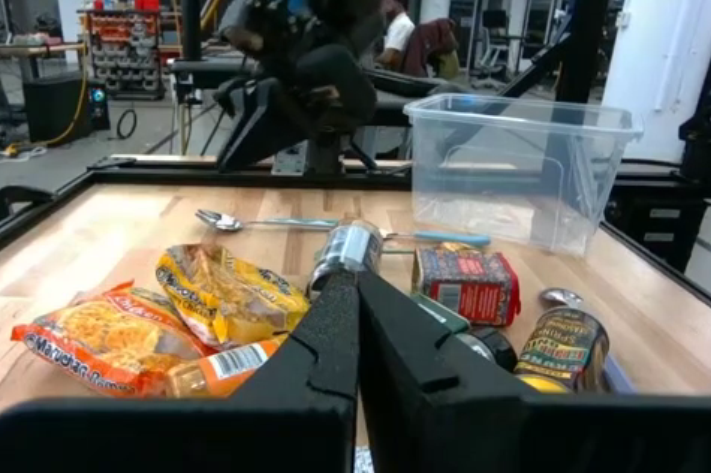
(1) Judging by the picture, is the gripper right of the yellow bag seen at x=237, y=301 or left of it?
Solution: right
(2) To get to the orange ramen noodle packet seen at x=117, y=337, must the yellow bag seen at x=237, y=301 move right or left in the picture?
Solution: left
(3) Moving the gripper 8.9 centimeters ahead, are its fingertips carried past the yellow bag seen at x=237, y=301?
Solution: No
(4) Does a 30 centimeters forward stroke of the gripper carry the fingertips past the orange ramen noodle packet?
Solution: Yes
